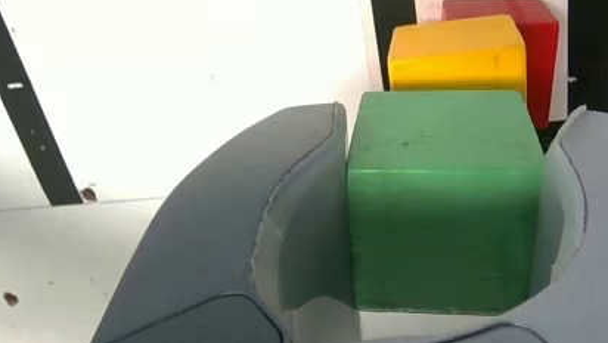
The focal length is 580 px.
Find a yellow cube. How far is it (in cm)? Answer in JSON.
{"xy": [475, 52], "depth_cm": 16.3}
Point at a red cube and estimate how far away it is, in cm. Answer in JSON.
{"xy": [537, 25], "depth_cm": 20.0}
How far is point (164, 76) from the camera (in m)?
0.269
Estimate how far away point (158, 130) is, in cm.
28.2
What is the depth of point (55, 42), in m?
0.267
